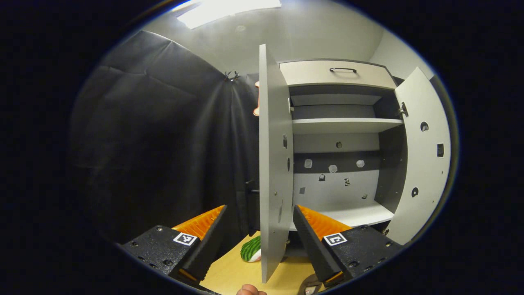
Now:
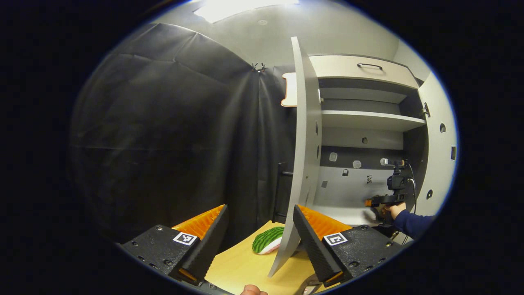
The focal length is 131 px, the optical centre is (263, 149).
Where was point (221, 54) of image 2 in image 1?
[192, 63]
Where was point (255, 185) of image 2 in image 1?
[234, 196]
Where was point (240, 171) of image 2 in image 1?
[216, 183]
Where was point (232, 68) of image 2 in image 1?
[203, 78]
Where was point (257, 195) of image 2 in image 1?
[237, 206]
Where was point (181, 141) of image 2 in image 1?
[155, 157]
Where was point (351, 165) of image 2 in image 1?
[327, 170]
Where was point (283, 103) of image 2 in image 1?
[255, 112]
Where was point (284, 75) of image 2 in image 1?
[256, 83]
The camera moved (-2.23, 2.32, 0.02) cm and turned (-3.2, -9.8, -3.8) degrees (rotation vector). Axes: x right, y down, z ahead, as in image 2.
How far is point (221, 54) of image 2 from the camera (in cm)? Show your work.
Match in image 1: (192, 63)
Lens distortion: too large to triangulate
Depth by eye: about 52.4 cm
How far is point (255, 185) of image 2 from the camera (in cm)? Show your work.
Match in image 1: (234, 196)
Lens distortion: too large to triangulate
Depth by eye: about 82.5 cm
